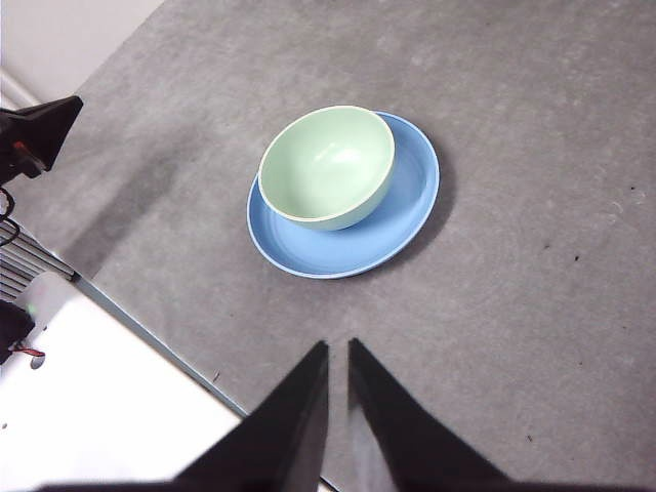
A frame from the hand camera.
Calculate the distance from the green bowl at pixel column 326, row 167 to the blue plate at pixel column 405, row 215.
106 mm

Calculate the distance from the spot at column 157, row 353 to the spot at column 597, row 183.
437 mm

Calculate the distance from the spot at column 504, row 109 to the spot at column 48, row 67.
1312 mm

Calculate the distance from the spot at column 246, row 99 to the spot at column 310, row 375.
561 mm

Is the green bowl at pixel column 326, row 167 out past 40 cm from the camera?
yep

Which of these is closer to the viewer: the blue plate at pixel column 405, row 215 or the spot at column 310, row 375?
the spot at column 310, row 375

